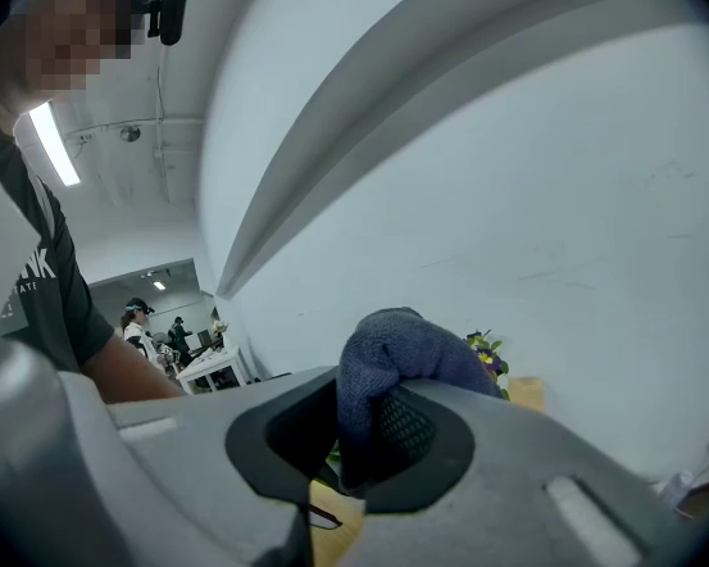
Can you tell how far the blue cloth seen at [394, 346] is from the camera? 3.3 in.
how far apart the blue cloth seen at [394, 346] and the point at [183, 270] 245.2 in.
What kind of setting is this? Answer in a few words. An indoor room with white walls
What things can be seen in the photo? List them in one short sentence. There is a gripper, a dark blue cloth, some flowers, a person in a dark shirt, people in the background, a white table and a ceiling light.
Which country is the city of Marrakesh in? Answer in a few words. Morocco
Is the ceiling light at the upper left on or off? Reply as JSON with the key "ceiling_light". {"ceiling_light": "on"}
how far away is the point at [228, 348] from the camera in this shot 75.9 in.
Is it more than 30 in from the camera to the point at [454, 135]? No.
